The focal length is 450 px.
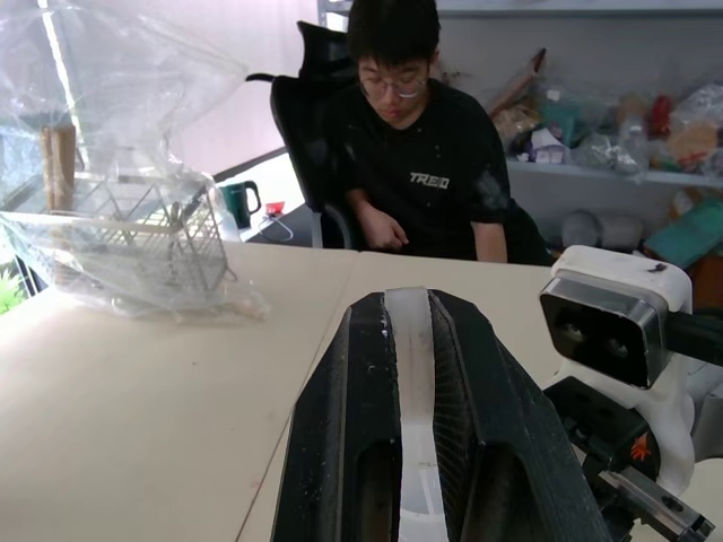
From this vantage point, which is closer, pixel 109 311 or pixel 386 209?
pixel 109 311

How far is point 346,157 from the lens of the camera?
3.393ft

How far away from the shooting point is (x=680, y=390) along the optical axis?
0.17 meters

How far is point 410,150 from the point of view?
97.1 centimetres

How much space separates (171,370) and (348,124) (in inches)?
28.62

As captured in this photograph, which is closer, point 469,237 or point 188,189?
point 188,189

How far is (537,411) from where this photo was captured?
0.07 meters

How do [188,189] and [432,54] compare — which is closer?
[188,189]

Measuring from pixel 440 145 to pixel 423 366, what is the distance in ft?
3.06

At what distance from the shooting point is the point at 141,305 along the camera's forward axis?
0.51m

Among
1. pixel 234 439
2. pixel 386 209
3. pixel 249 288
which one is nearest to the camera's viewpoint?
pixel 234 439

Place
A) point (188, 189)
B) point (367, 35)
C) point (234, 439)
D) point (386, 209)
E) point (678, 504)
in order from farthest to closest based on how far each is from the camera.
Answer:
point (386, 209), point (367, 35), point (188, 189), point (234, 439), point (678, 504)

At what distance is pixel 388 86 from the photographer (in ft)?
2.81

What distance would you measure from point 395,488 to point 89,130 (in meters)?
0.45

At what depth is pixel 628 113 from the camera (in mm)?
1336

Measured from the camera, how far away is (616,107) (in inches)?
53.36

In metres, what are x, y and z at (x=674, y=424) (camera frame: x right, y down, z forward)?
(0.121, 0.058, 0.171)

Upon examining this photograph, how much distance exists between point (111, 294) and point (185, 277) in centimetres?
10.7

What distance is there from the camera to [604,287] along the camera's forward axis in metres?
0.16

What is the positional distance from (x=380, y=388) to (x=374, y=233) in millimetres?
959

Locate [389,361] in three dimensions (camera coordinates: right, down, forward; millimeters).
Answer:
(4, 14, 71)

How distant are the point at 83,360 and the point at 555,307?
0.46 meters

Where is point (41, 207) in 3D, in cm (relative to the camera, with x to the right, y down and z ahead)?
(-30.5, -6.3, 42.1)
